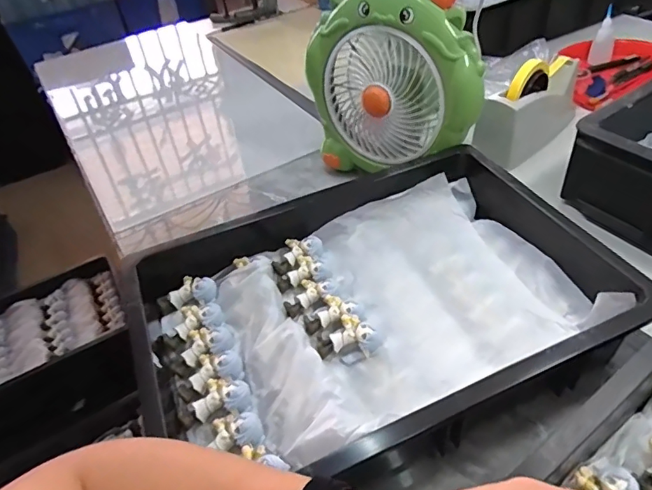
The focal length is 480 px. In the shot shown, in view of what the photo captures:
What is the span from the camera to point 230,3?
2520 mm

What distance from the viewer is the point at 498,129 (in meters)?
0.705

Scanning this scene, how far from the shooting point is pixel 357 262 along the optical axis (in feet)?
1.844

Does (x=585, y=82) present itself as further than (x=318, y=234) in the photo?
Yes

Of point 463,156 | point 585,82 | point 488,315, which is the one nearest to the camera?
point 488,315

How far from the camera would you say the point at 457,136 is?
2.013 ft

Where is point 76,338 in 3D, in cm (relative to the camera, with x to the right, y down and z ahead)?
(-77.9, 29.3, 152.5)

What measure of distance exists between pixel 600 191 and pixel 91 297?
155.0cm

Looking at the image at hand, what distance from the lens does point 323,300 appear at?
1.691 feet

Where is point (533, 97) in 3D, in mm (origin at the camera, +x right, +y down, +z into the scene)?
(309, -219, 710)

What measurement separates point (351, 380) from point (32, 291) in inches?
67.86

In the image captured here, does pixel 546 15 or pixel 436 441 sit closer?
pixel 436 441

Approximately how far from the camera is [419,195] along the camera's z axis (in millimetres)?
605

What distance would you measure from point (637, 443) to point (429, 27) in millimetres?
469

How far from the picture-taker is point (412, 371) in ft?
1.478

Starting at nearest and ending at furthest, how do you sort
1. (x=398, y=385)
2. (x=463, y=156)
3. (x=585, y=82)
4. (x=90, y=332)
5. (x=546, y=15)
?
(x=398, y=385) < (x=463, y=156) < (x=585, y=82) < (x=546, y=15) < (x=90, y=332)

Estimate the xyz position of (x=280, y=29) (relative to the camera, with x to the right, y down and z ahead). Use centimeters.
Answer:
(-15.2, -72.4, 162.8)

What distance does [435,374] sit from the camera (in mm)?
443

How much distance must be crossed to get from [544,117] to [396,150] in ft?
0.759

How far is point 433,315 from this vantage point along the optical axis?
50.0 centimetres

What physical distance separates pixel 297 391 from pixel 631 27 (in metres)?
1.067

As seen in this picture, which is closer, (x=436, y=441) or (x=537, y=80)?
(x=436, y=441)

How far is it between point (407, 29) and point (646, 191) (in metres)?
0.335
